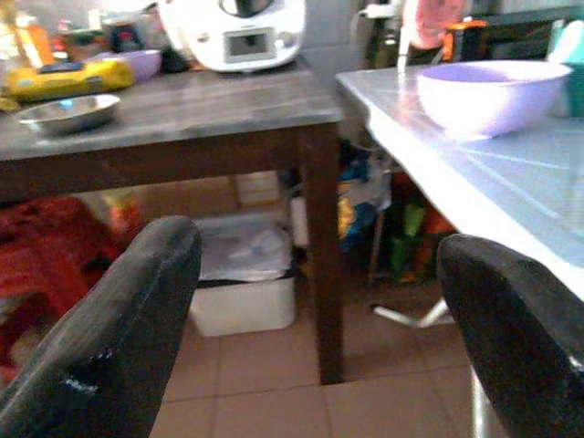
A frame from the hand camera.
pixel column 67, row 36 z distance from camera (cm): 93.3
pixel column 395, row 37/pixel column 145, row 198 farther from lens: pixel column 145, row 198
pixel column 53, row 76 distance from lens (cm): 80.3
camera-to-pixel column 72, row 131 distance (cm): 56.5
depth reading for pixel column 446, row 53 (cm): 76.6
